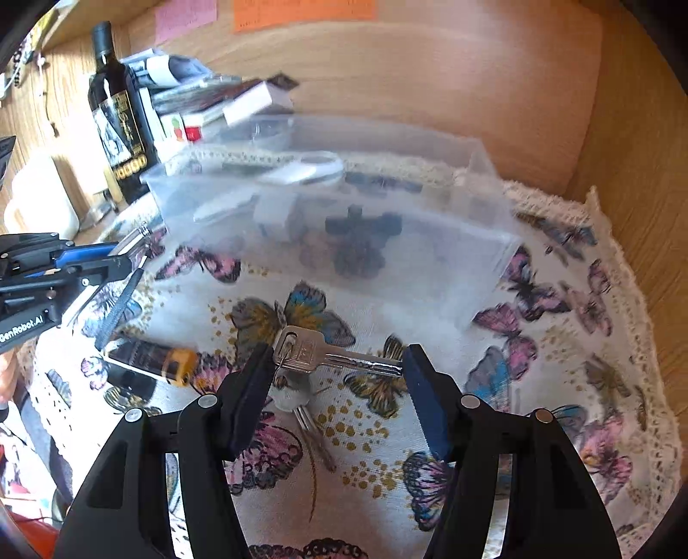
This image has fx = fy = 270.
What distance separates the surface at (270, 67) from the camera?
279 mm
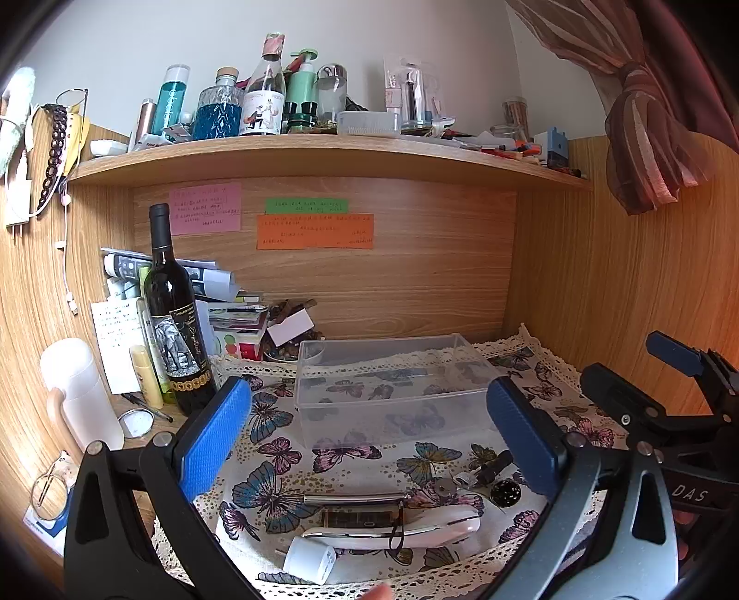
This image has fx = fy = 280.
What distance separates the surface at (505, 458) from the camera?
255 mm
